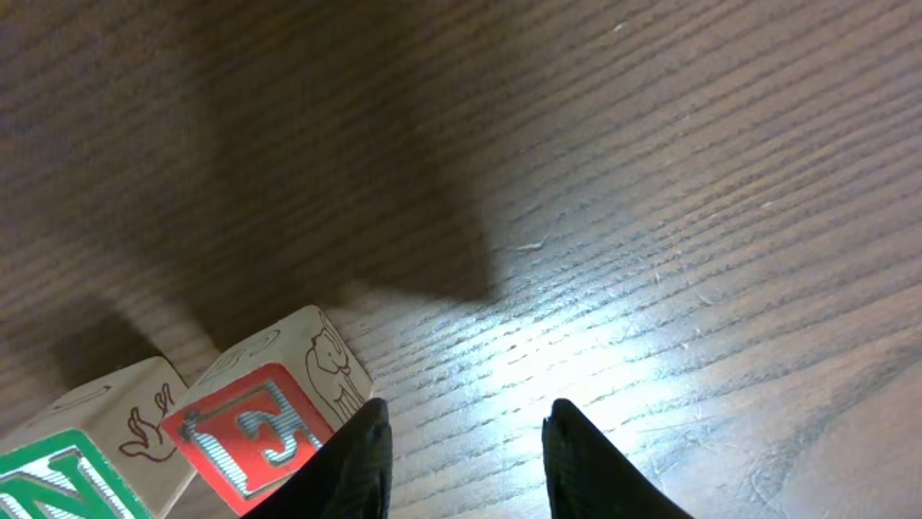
What's the lateral misalignment of the cube at <280, 391> relative to the jaws?
A. 3.6 cm to the right B. 3.6 cm to the left
B
From where this photo was taken, how far away is the cube at <280, 391>?
A. 9.4 cm B. 5.2 cm
A
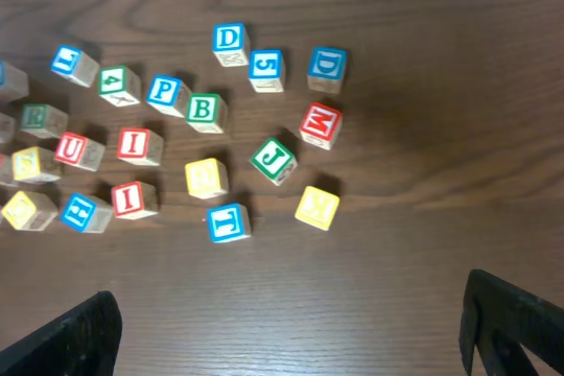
What's the lateral misalignment of the green-edged cube at <208, 109> relative to the jaws?
A. 7.1 cm to the right B. 7.1 cm to the left
B
From where this photo was taken, how far away is the green-edged cube at <208, 109>?
A. 32.4 cm B. 54.0 cm C. 19.4 cm
A
